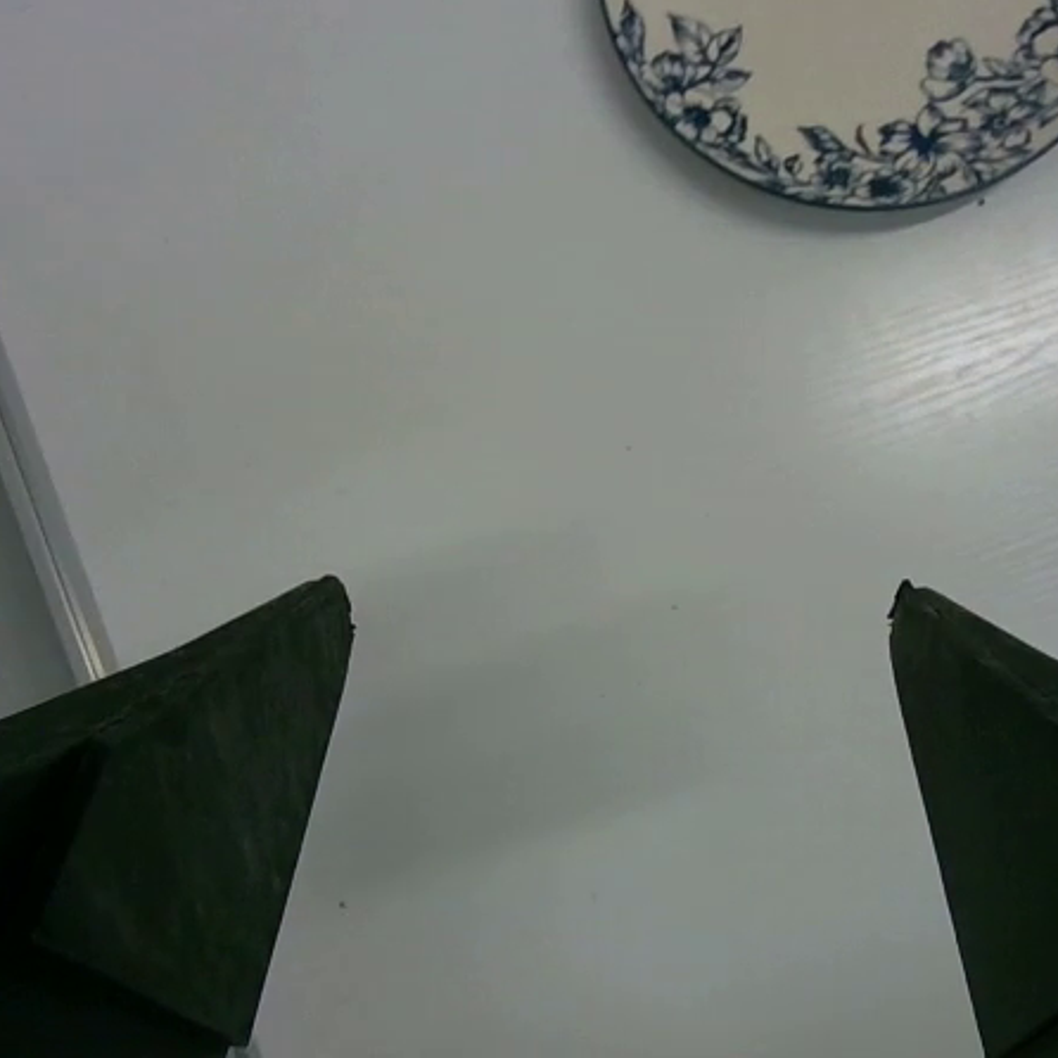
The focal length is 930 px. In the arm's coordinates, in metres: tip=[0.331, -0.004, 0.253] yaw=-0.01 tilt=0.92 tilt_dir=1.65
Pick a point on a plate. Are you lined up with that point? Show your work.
Plate: pixel (850, 62)
Going straight down, the gripper lands at: (707, 557)
Gap right in the image: about 0.061 m
Gap up in the image: about 0.200 m
Image right, in the arm's axes = (cos(yaw), sin(yaw)) = (cos(-0.01), sin(-0.01)) = (1.000, -0.010)
Image up, in the arm's axes = (-sin(yaw), cos(yaw)) = (0.010, 1.000)
Move = gap right * image right + gap up * image up = 0.061 * (1.000, -0.010) + 0.200 * (0.010, 1.000) = (0.063, 0.199) m
New position = tip + move = (0.331, -0.004) + (0.063, 0.199) = (0.394, 0.195) m
Distance to move = sqrt(0.063^2 + 0.199^2) = 0.209 m
Lined up (within 0.02 m)? 0.209 >= 0.02, so no
